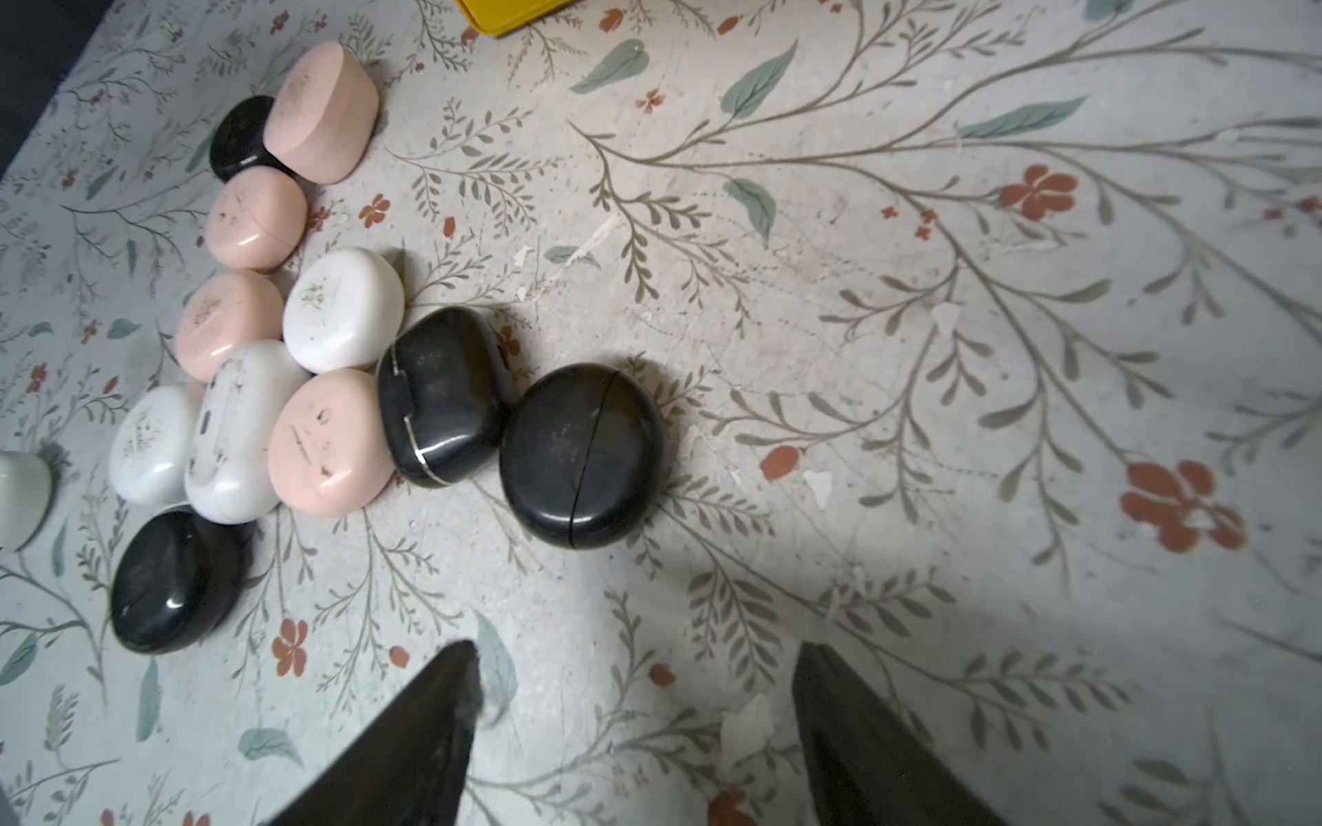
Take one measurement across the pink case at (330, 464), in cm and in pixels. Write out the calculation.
Physical size ~ 4.8 cm
Opposite edges: (312, 379), (341, 516)
Size in pixels = sqrt((341 - 312)**2 + (516 - 379)**2) = 140 px
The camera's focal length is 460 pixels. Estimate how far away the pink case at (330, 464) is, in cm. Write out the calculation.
Depth = focal length * physical size / size in pixels = 460 * 4.8 / 140 = 15.8 cm
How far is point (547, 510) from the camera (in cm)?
12.4
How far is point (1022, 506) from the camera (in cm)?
10.7
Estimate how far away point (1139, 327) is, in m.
0.109
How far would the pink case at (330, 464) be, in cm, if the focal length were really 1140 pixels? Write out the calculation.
Depth = focal length * physical size / size in pixels = 1140 * 4.8 / 140 = 39.1 cm
